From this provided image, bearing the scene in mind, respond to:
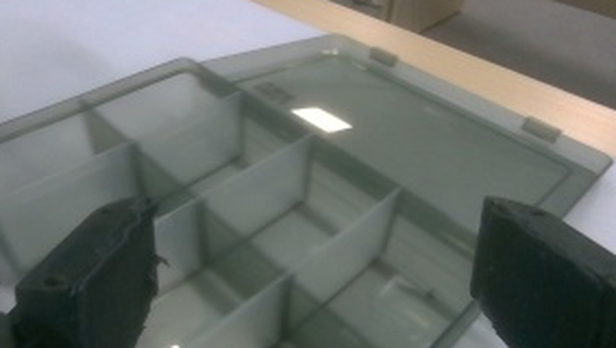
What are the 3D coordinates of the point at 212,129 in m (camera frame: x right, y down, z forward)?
(-0.048, -0.022, 0.237)

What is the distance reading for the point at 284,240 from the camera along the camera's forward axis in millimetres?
223

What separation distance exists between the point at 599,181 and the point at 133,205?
27.2 cm

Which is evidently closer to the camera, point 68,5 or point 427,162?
point 427,162

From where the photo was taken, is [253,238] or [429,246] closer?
[429,246]

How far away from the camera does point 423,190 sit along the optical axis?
0.850 feet

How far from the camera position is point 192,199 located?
17.6 cm

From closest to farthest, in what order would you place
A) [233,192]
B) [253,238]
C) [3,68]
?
[233,192], [253,238], [3,68]

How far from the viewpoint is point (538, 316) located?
0.259 ft

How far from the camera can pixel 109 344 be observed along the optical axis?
70 millimetres

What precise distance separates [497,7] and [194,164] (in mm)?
2319

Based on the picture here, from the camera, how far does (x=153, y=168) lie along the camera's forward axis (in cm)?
19.7

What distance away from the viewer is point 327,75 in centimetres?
33.4

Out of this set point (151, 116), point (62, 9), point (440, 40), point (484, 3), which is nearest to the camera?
point (151, 116)

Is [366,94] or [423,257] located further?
[366,94]

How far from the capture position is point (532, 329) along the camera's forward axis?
8.0 centimetres

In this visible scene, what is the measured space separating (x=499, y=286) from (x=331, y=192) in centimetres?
14.2

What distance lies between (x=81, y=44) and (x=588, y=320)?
1.226 feet

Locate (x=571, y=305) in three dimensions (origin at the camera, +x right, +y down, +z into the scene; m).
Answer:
(0.039, 0.020, 0.072)

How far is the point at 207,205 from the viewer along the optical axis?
177 millimetres

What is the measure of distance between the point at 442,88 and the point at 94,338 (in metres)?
0.31

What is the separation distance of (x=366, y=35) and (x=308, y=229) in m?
0.27

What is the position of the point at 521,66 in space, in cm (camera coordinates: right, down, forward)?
(78.6, -39.8, 183.1)
